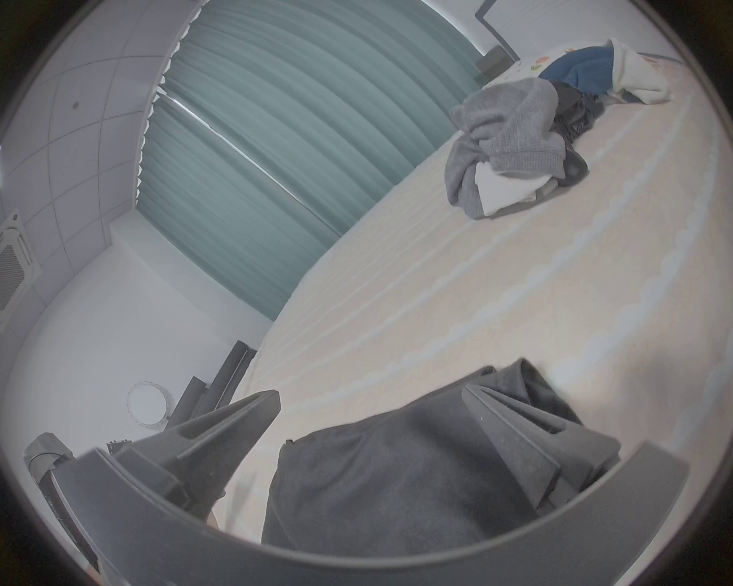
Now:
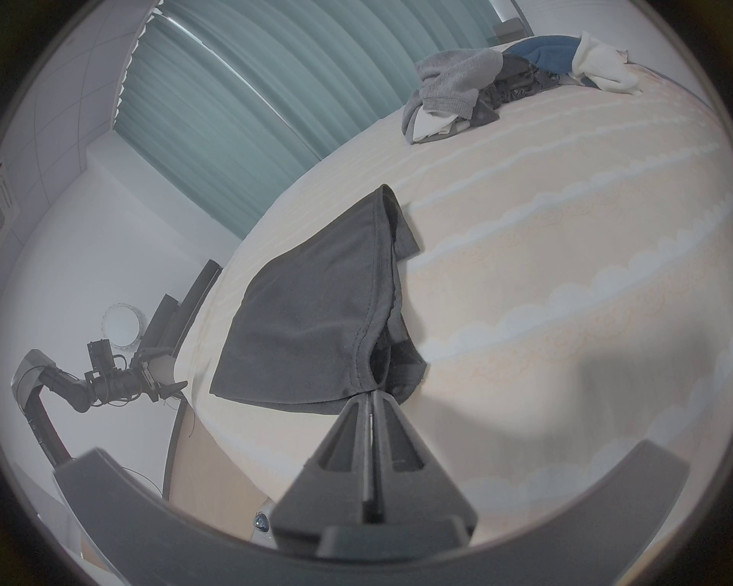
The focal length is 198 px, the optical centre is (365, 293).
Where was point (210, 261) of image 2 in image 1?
[238, 342]
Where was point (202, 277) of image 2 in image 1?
[231, 359]
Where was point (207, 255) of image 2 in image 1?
[235, 335]
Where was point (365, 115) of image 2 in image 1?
[377, 184]
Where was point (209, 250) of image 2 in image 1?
[236, 330]
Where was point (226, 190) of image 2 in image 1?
[250, 272]
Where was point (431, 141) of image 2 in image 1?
[511, 214]
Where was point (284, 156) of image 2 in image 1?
[304, 236]
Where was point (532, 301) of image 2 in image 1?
out of view
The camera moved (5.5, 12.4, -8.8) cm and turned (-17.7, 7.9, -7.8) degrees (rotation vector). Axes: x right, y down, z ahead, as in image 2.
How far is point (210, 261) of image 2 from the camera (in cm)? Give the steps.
Match in image 1: (238, 342)
Lens distortion: too large to triangulate
Depth by eye ≈ 200.8 cm
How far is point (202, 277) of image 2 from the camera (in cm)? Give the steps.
Match in image 1: (231, 359)
Lens distortion: too large to triangulate
Depth by eye ≈ 191.4 cm
